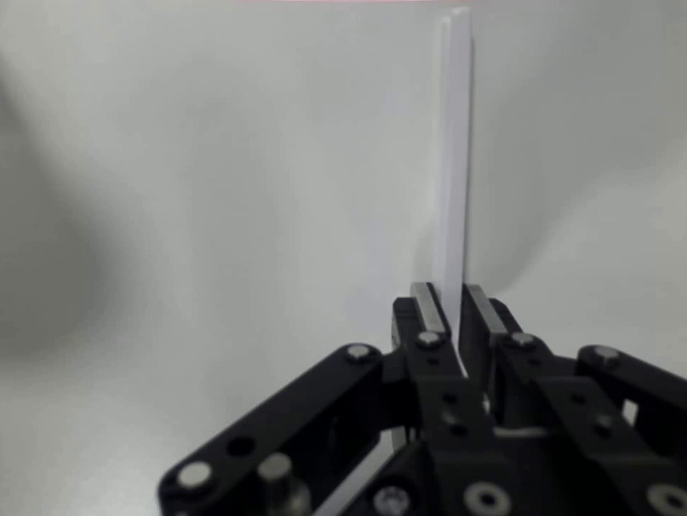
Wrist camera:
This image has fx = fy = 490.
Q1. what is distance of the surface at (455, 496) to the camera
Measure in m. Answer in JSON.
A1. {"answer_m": 0.069}

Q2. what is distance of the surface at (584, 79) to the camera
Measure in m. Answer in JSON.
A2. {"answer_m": 0.150}

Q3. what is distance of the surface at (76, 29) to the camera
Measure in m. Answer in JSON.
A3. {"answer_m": 0.145}

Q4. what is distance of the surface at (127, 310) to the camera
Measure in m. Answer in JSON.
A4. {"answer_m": 0.171}

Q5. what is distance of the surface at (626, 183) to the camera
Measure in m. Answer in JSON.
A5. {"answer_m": 0.159}

